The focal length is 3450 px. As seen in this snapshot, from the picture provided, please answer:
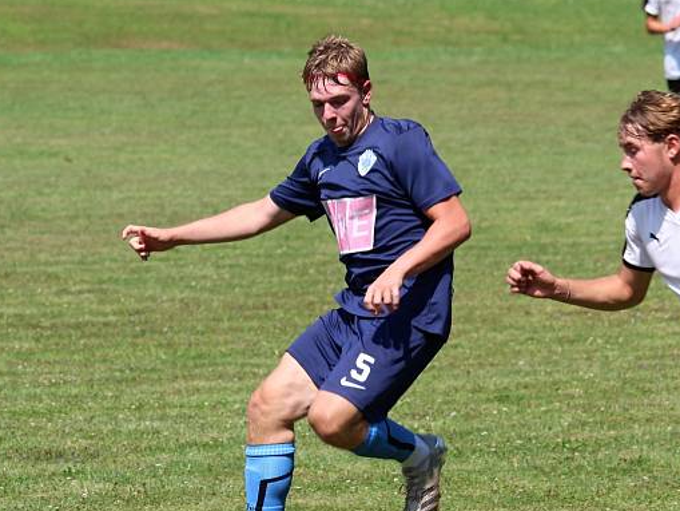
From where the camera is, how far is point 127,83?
61874 mm

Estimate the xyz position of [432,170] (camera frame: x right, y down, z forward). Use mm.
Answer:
(357, -329, 13376)

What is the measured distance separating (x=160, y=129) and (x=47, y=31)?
25.6m

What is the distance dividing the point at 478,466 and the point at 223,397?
3.36m

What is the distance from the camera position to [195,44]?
7404 cm

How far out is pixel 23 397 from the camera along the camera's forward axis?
19750 mm

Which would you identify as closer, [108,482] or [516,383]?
[108,482]

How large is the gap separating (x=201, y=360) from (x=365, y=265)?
8.35 m

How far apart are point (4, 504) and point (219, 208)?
65.5ft

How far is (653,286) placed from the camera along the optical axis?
27.2 meters

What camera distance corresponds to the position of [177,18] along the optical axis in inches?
3112

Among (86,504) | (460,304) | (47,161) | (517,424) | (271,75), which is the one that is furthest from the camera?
(271,75)

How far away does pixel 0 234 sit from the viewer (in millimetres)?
32166

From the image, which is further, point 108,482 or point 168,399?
point 168,399

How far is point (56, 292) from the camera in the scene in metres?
26.6

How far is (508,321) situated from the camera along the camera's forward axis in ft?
80.3

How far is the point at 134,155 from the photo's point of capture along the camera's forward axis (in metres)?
44.2

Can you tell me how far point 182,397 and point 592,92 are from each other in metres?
40.1

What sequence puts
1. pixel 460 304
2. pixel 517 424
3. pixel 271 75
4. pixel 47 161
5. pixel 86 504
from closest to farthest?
pixel 86 504
pixel 517 424
pixel 460 304
pixel 47 161
pixel 271 75

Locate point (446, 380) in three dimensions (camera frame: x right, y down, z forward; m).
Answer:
(0.64, 0.75, 20.81)

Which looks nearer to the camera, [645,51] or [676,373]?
[676,373]

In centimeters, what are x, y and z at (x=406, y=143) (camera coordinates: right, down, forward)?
(26, -43, 1345)

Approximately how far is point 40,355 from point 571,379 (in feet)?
11.9
